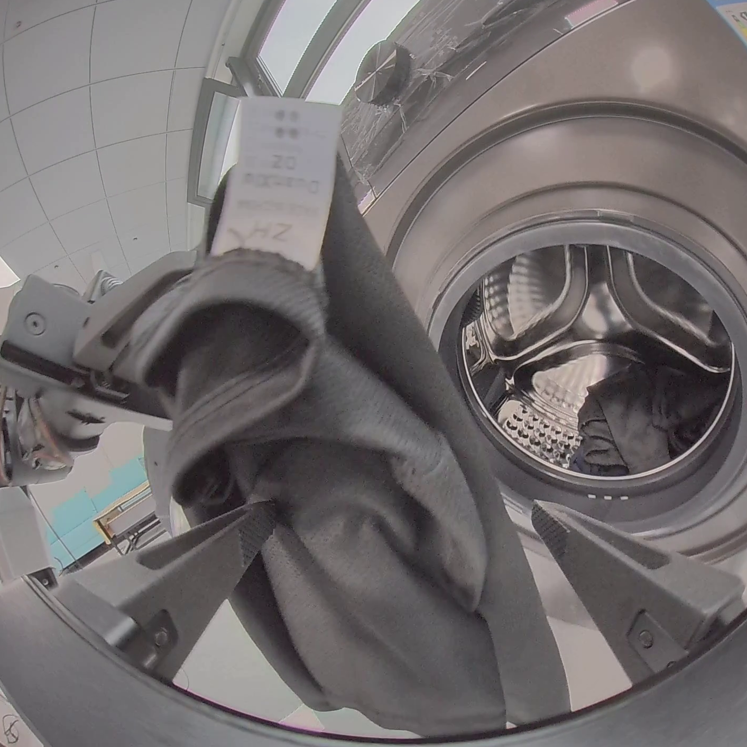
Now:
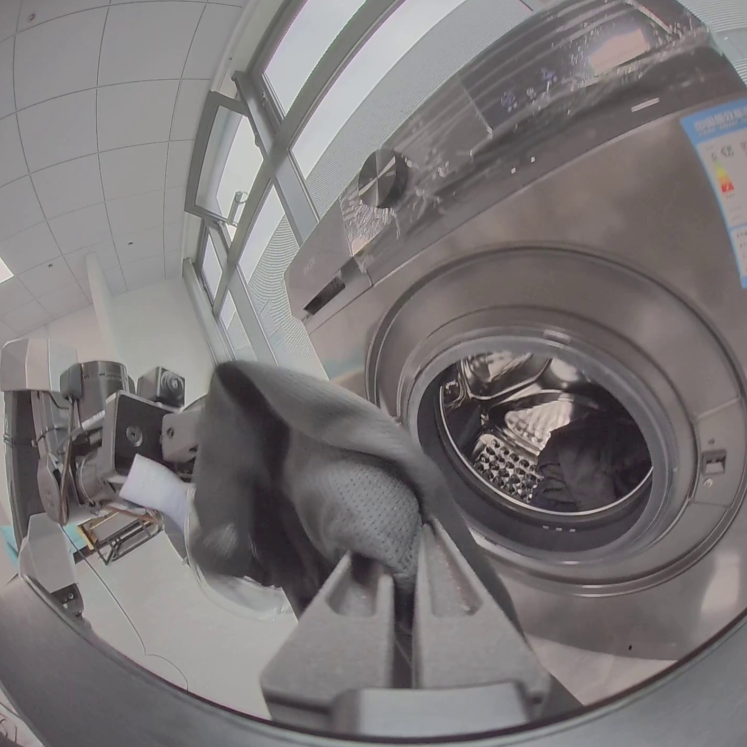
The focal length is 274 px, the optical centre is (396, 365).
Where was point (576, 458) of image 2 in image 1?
[624, 411]
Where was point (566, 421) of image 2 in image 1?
[603, 376]
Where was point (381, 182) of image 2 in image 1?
[381, 73]
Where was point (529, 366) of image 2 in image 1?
[556, 319]
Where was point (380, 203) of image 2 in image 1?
[379, 95]
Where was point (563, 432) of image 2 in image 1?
[604, 384]
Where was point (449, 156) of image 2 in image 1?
[457, 30]
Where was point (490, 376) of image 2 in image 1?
[513, 334]
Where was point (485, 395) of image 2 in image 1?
[508, 355]
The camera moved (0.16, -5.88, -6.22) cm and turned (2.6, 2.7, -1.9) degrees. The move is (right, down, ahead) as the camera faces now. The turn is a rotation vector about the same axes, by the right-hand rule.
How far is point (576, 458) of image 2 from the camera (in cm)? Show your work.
Match in image 1: (624, 411)
Lens distortion: too large to triangulate
Depth: about 35.9 cm
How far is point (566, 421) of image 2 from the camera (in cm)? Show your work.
Match in image 1: (603, 376)
Lens distortion: too large to triangulate
Depth: about 49.3 cm
